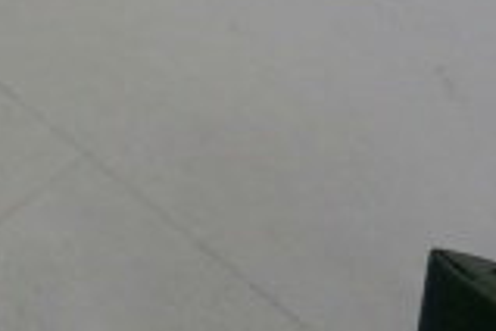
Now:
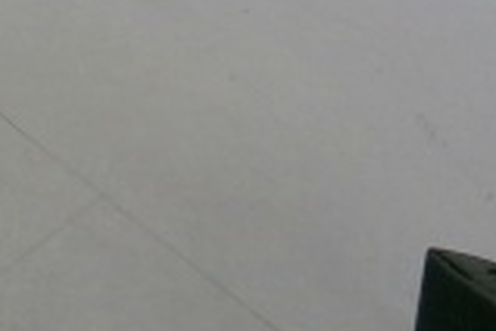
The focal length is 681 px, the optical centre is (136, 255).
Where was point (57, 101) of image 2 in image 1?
[41, 54]
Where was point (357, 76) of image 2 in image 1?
[370, 25]
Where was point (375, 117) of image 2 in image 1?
[389, 69]
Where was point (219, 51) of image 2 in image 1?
out of view
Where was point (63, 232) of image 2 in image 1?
[43, 195]
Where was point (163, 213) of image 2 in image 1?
[153, 175]
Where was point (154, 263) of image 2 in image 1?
[141, 229]
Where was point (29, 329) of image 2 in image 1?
[2, 300]
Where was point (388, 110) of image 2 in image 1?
[403, 62]
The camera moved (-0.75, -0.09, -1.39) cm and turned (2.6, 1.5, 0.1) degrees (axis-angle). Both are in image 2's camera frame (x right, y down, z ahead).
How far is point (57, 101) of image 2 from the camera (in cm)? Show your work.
Match in image 1: (41, 54)
Lens distortion: small
Corrected for the turn = (41, 54) rotated by (-2.6, -1.5, -0.1) degrees = (24, 87)
Parallax in x = 24 - 57 = -33 px
Pixels from centre = 24 - 136 = -112 px
Depth = (focal length * move right - pixels from centre * move ahead) / parallax = (681 * (-0.75) - (-112) * (-1.39)) / (-33) = (-510.75 - 155.68) / (-33) = -666.43 / (-33) = 20.2 cm
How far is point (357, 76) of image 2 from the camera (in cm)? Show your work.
Match in image 1: (370, 25)
Lens distortion: small
Corrected for the turn = (370, 25) rotated by (-2.6, -1.5, -0.1) degrees = (347, 60)
Parallax in y = 60 - 76 = -16 px
Pixels from centre = 60 - 255 = -195 px
Depth = (focal length * move down - pixels from centre * move ahead) / parallax = (681 * (-0.09) - (-195) * (-1.39)) / (-16) = (-61.29 - 271.05) / (-16) = -332.34 / (-16) = 20.8 cm
